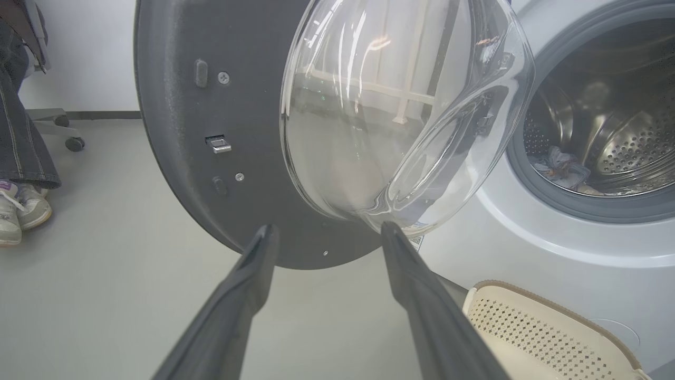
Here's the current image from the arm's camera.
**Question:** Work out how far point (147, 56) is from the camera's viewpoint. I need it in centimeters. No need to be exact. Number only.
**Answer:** 13

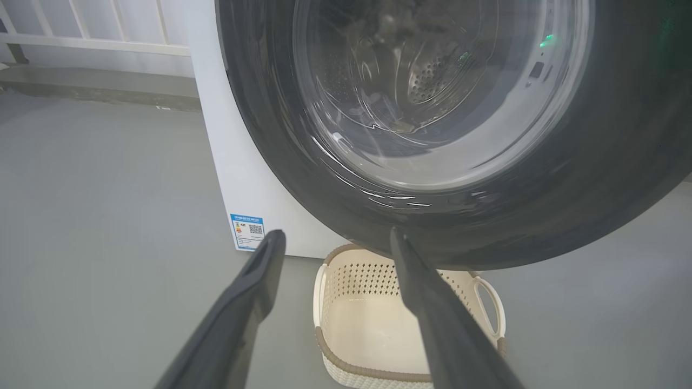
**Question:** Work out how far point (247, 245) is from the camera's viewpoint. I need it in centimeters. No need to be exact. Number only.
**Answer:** 56

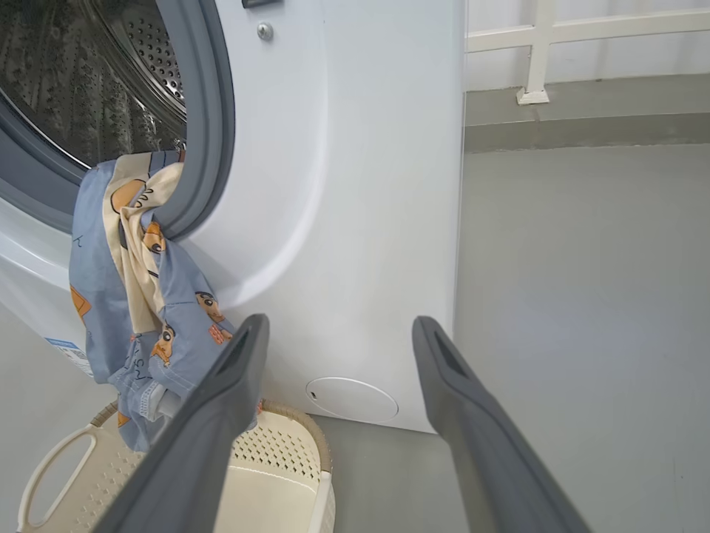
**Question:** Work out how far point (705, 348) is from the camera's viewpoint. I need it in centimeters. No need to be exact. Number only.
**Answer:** 46

